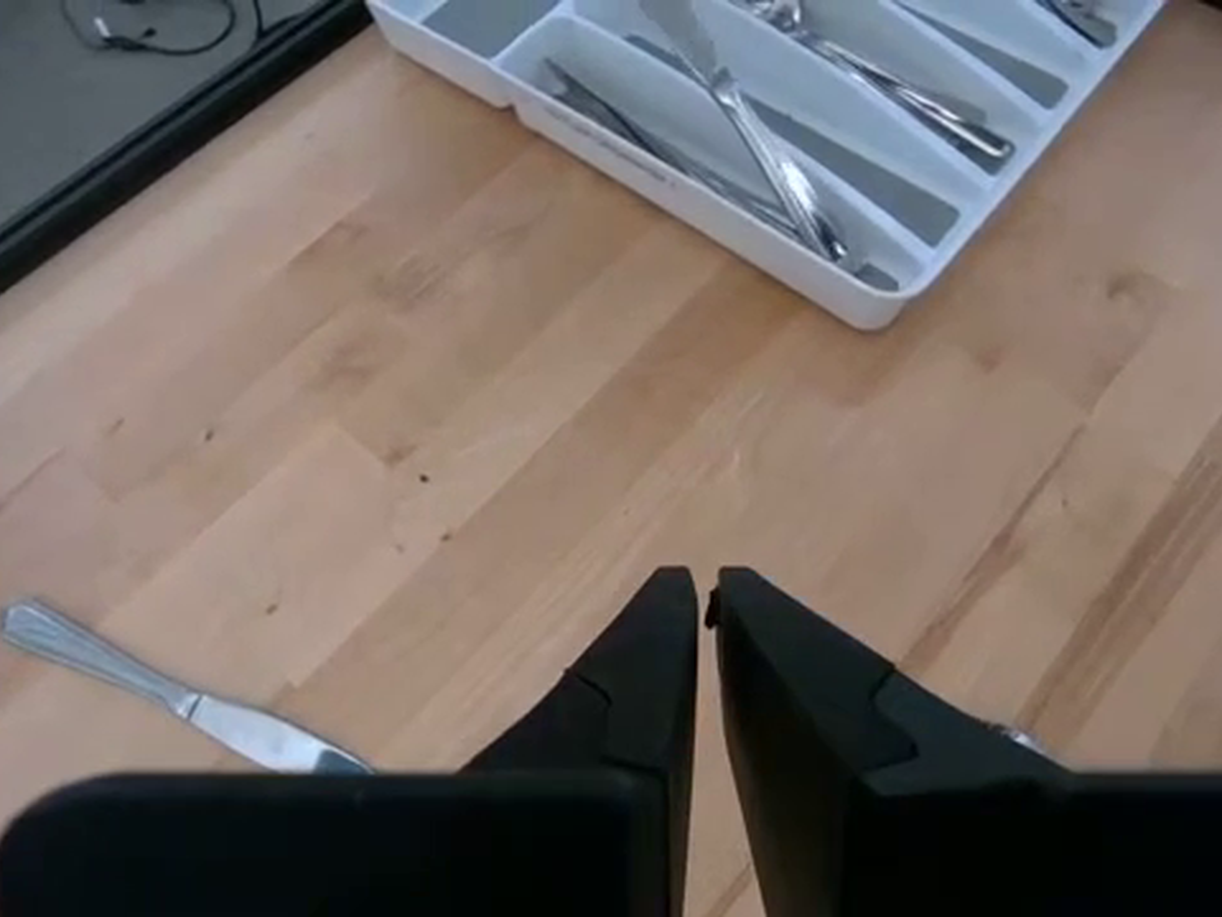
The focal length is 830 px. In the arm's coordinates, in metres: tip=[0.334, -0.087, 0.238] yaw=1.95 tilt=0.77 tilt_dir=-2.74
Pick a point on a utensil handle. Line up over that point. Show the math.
Utensil handle: pixel (34, 625)
Going straight down, the gripper lands at: (662, 763)
Error right in the image ≈ -0.286 m
Error up in the image ≈ 0.059 m
Image right, in the arm's axes = (cos(yaw), sin(yaw)) = (cos(1.95), sin(1.95)) = (-0.370, 0.929)
Image up, in the arm's axes = (-sin(yaw), cos(yaw)) = (-0.929, -0.370)
Move = error right × image right + error up × image up = -0.286 × (-0.370, 0.929) + 0.059 × (-0.929, -0.370) = (0.051, -0.288) m
New position = tip + move = (0.334, -0.087) + (0.051, -0.288) = (0.385, -0.375) m
Distance to move = √(0.051² + (-0.288)²) = 0.292 m
Lined up already (within 0.02 m)? 0.292 ≥ 0.02, so no
